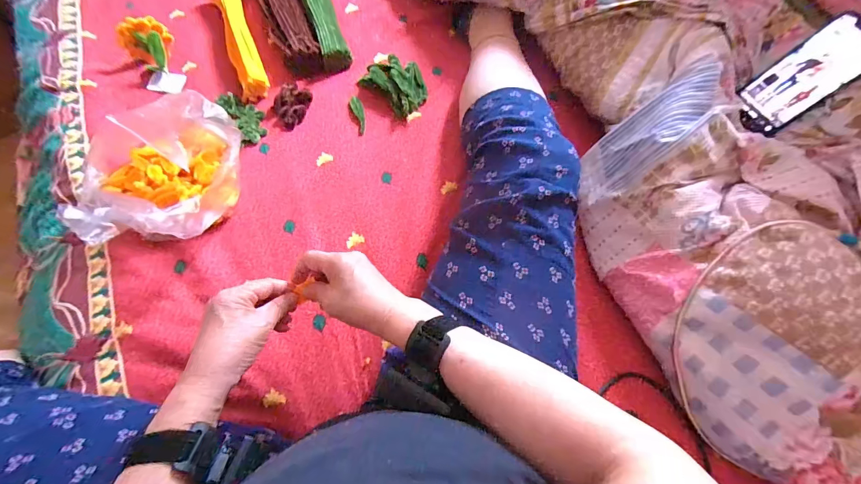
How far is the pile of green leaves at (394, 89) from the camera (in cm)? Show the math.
Opposite edges: (369, 65), (419, 108)
Physical span ≈ 11.2 cm
Apparent span = √((419 − 369)² + (108 − 65)²) = 66 px
Focal length ≈ 380 px
Distance = focal length × physical span / apparent span = 380 × 11.2 / 66 = 64.5 cm
